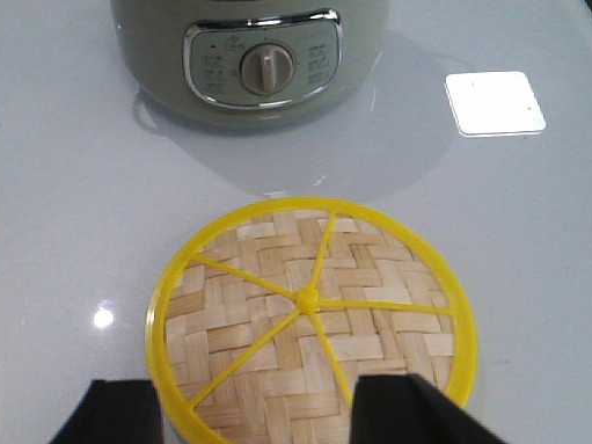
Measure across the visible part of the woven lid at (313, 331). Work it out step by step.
Actual size ≈ 22.0 cm
Opposite edges: (184, 437), (423, 241)
Apparent size = √((423 - 184)² + (437 - 241)²) = 309 px
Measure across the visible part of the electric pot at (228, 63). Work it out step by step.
Actual size ≈ 21.5 cm
Opposite edges: (126, 63), (374, 63)
Apparent size = 374 - 126 = 248 px
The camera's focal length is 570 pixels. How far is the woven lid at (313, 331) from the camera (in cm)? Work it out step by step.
Depth = focal length × actual size / apparent size = 570 × 22.0 / 309 = 40.6 cm
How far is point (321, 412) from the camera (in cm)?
34.4
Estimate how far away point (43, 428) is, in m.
0.377
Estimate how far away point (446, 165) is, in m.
0.491
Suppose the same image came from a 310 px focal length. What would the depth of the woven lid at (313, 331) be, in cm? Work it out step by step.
Depth = focal length × actual size / apparent size = 310 × 22.0 / 309 = 22.1 cm
